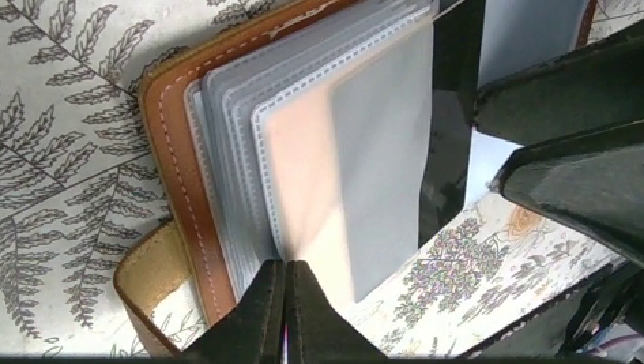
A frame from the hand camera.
- I'd like the distance from the camera to point 369,190. Round it. Don't use digits.
- fifteen centimetres
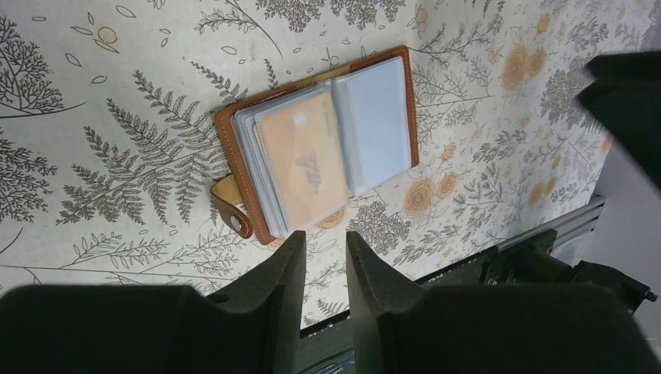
- I'd like the distance from the camera to point 122,273. Round it. Don't use digits.
- twenty centimetres
